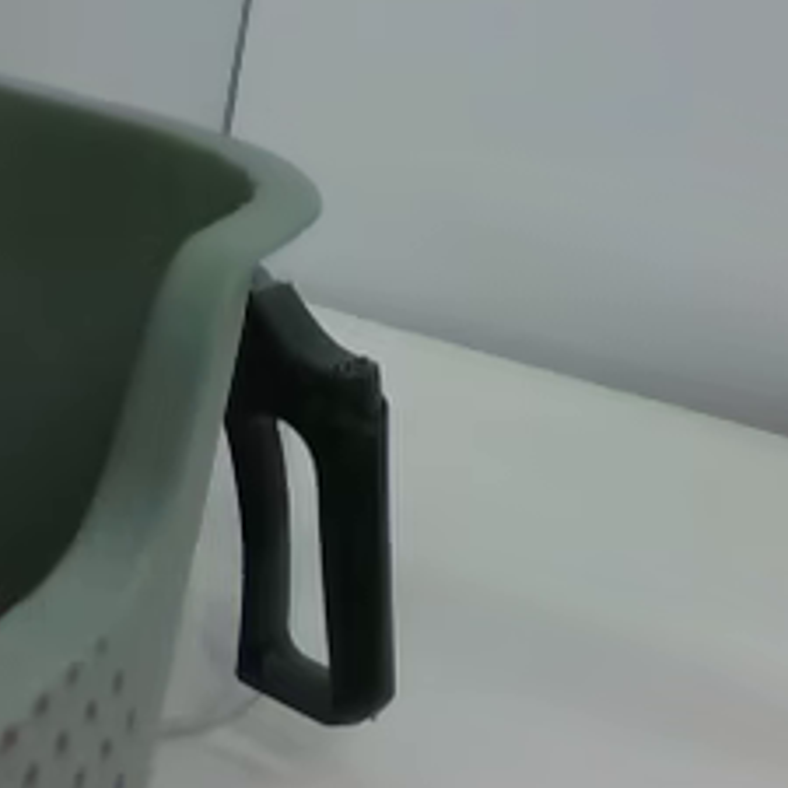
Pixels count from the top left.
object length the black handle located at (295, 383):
10.3 centimetres
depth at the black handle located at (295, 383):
50.7 centimetres
